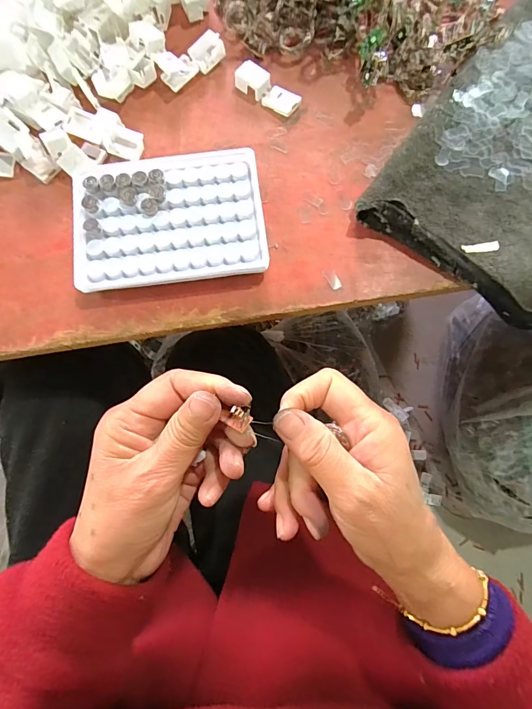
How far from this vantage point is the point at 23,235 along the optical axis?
282mm

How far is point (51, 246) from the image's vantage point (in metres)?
0.282

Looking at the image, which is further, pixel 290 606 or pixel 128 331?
pixel 290 606

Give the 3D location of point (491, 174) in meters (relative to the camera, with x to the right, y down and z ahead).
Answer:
(0.164, -0.131, 0.278)

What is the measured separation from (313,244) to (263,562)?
0.278 m

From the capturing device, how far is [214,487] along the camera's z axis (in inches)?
8.14

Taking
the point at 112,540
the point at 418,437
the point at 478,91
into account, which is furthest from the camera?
the point at 418,437

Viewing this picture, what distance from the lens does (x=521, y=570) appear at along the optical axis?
2.358ft

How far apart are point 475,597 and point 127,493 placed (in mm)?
193

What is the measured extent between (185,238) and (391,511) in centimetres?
21.1

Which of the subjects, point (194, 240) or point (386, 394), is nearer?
point (194, 240)

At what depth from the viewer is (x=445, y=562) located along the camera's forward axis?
0.672 ft

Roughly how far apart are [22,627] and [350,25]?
447 millimetres

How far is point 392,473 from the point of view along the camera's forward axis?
19.5cm

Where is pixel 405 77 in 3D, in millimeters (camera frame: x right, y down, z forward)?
(111, -221, 305)

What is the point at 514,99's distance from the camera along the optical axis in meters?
0.290

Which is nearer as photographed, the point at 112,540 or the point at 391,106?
the point at 112,540

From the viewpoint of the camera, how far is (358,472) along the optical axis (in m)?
0.197

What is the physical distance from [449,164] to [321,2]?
6.46 inches

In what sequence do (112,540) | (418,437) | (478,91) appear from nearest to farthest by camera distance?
(112,540), (478,91), (418,437)

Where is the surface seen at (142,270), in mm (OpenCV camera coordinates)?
(-84, -57, 260)

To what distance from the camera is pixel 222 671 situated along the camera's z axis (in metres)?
0.267

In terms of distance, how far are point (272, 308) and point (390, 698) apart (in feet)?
0.909
